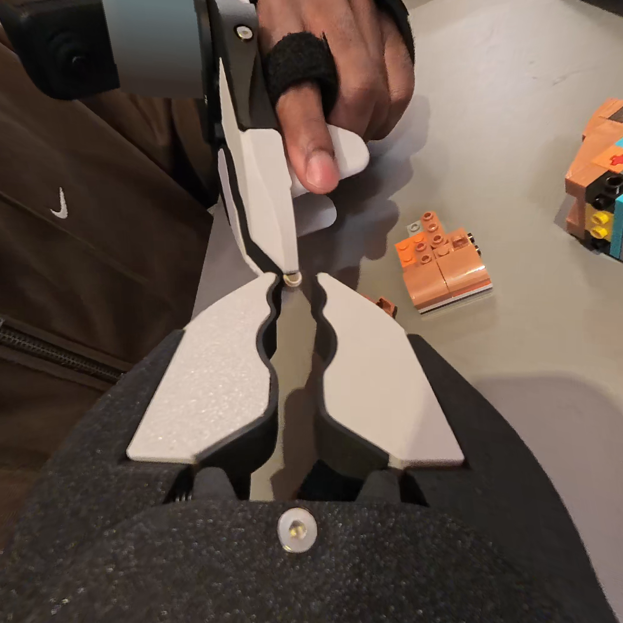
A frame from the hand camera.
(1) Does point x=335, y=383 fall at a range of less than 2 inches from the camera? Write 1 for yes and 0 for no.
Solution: 0
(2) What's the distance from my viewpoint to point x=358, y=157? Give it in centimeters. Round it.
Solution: 14 centimeters
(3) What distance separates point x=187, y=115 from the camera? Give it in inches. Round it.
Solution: 12 inches
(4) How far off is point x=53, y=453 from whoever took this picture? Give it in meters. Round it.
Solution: 0.18 meters
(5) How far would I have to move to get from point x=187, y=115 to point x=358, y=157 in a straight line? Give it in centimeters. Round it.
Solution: 24 centimeters
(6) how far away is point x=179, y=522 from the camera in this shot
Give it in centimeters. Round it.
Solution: 5 centimeters
